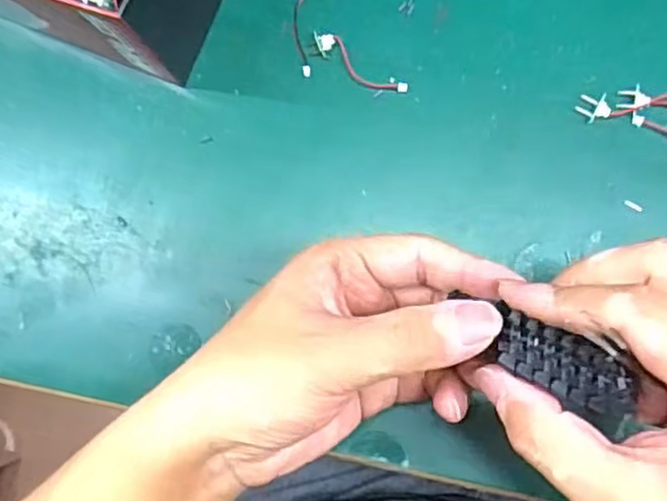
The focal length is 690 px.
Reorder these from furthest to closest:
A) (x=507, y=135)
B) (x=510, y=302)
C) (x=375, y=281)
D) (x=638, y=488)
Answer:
(x=507, y=135), (x=375, y=281), (x=510, y=302), (x=638, y=488)

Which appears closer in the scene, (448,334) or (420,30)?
(448,334)

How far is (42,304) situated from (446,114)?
238 mm

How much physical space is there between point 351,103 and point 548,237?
124mm

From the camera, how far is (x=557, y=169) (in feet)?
1.156

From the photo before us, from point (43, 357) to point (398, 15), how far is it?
10.35 inches

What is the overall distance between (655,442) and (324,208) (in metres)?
0.193

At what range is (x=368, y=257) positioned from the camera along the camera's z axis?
0.282 meters

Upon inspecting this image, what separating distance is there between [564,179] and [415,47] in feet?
0.341

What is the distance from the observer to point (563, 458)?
0.240m

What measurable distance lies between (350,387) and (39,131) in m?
0.242

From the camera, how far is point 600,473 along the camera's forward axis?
23.5cm

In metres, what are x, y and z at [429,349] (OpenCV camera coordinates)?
(0.035, 0.036, 0.247)

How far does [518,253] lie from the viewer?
1.148ft

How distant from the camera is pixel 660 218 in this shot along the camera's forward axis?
343 millimetres

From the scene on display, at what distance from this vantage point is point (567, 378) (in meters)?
0.246

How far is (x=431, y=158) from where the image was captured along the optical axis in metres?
0.359

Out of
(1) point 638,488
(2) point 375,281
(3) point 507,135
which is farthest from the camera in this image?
(3) point 507,135

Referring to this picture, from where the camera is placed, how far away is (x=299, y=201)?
36.4 centimetres

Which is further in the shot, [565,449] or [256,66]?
[256,66]

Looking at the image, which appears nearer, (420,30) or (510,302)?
(510,302)

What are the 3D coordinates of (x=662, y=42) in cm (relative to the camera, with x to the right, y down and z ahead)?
(16.6, -10.5, 34.6)

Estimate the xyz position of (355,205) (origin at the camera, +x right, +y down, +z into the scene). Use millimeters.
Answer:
(11, -24, 360)
